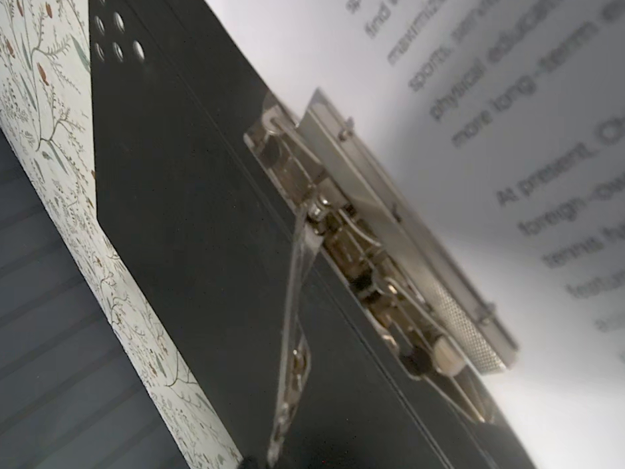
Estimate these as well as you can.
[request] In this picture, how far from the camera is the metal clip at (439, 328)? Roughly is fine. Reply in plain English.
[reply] The metal clip at (439, 328) sits 4 in from the camera.
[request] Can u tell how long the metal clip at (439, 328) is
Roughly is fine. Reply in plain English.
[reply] The estimated length of the metal clip at (439, 328) is 3 in.
